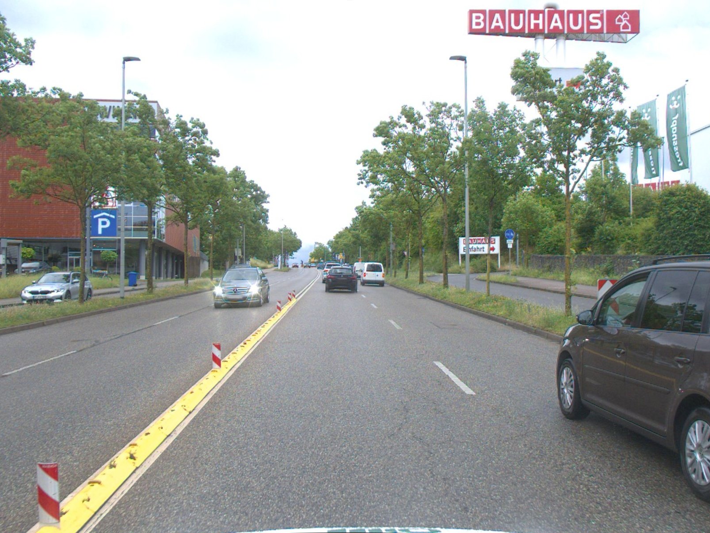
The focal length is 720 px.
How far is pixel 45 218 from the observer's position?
72.5m

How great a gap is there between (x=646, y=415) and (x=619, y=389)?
0.51 meters

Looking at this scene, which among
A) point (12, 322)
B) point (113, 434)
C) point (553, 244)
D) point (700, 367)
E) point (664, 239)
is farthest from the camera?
point (553, 244)

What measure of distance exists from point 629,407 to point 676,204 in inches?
1139

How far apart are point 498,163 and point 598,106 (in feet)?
26.3

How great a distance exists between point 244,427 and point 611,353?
137 inches

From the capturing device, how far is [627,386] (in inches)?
248

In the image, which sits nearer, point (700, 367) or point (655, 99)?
point (700, 367)

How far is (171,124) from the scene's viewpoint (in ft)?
125

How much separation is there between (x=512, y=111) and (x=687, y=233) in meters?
10.6

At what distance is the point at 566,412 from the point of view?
7.77 metres

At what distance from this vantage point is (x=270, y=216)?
66672mm

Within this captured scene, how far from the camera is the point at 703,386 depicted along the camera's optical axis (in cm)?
493

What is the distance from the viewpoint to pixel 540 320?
18.5 metres

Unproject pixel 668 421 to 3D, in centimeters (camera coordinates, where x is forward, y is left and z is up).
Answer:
(551, -239, -113)

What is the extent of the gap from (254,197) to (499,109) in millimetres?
42151

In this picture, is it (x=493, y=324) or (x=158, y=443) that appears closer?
(x=158, y=443)

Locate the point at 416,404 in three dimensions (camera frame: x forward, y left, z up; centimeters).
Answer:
(805, -69, -148)

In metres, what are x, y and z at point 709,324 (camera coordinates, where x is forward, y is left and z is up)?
(5.35, -2.63, -0.41)

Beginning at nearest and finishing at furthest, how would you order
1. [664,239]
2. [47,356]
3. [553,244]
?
[47,356], [664,239], [553,244]

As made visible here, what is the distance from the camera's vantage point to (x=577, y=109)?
17696 millimetres

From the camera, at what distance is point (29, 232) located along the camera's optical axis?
72.2 meters

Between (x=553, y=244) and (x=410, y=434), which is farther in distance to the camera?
(x=553, y=244)
